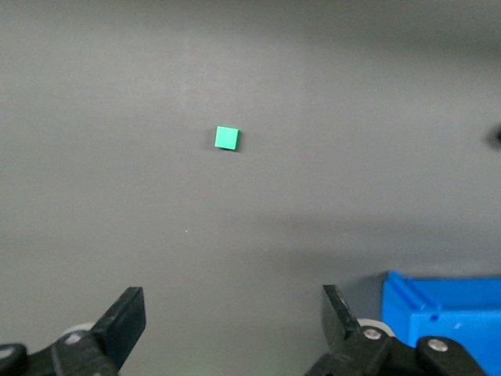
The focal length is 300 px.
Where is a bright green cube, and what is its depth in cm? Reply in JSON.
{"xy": [227, 136], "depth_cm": 52.9}
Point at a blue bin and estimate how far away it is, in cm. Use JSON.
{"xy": [459, 309], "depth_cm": 47.4}
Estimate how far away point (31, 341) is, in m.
0.645
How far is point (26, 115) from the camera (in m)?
0.559
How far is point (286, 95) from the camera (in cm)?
54.5
